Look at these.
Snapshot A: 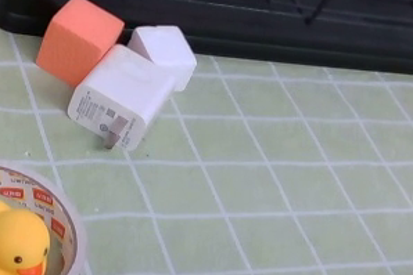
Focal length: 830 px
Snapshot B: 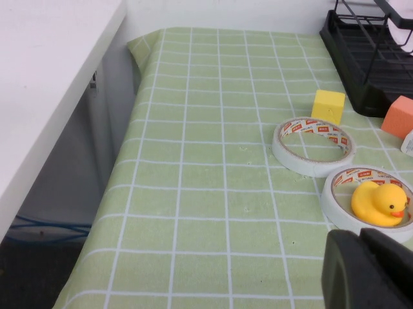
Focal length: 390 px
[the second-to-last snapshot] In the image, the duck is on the left.
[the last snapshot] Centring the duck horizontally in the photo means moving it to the left.
